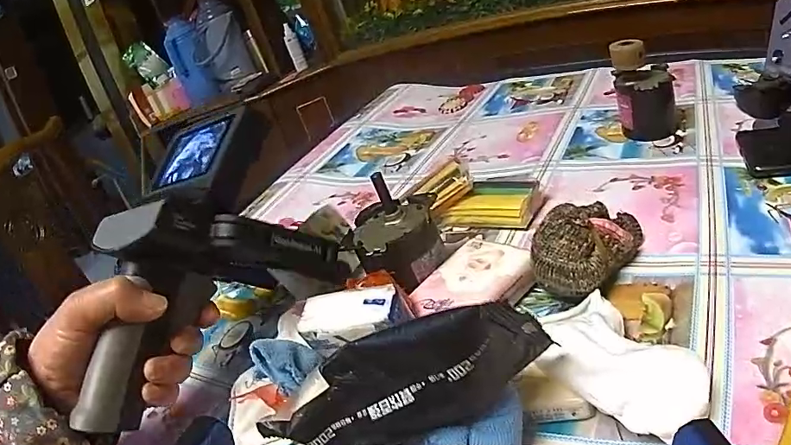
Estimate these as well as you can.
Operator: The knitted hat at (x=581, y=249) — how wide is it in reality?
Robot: 5.9 cm.
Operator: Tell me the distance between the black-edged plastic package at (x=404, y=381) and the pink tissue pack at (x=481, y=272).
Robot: 13.9 cm.
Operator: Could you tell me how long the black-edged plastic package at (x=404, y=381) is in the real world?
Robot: 13.3 cm.
